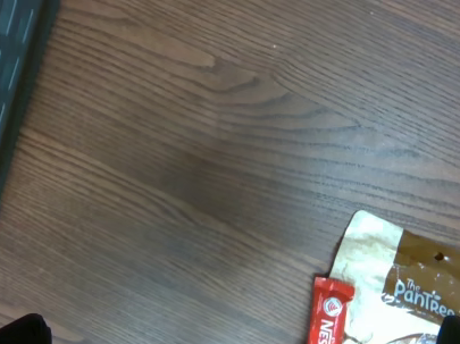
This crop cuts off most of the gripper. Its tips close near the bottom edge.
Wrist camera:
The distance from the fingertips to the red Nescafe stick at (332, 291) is 9 in.
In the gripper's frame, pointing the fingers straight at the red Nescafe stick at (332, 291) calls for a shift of 3 in right and 5 in down.
